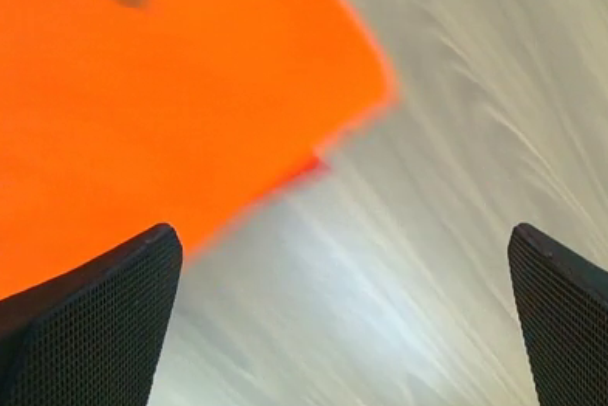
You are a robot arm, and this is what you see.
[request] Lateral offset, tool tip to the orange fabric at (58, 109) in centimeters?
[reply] Left: 12.8 cm.
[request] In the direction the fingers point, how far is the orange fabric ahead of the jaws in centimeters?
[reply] Approx. 10.6 cm.
